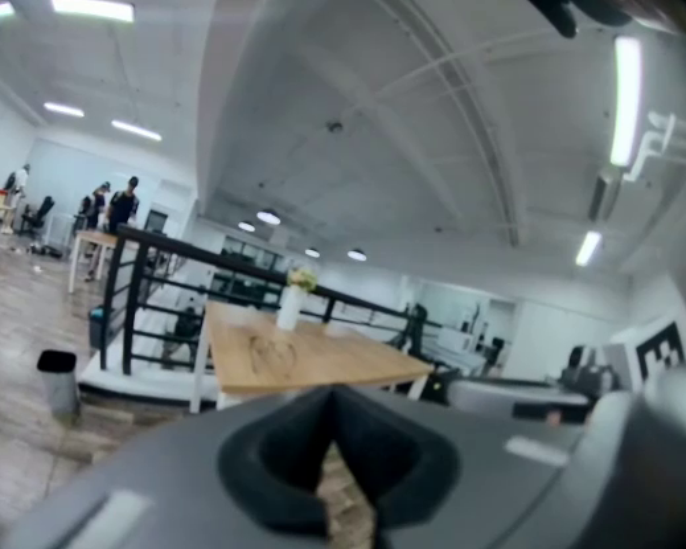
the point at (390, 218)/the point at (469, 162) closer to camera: The point at (469, 162).
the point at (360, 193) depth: 15.2 feet.
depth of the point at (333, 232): 22.6 feet.
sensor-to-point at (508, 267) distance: 14.2 feet.
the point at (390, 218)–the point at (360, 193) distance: 4.1 feet.
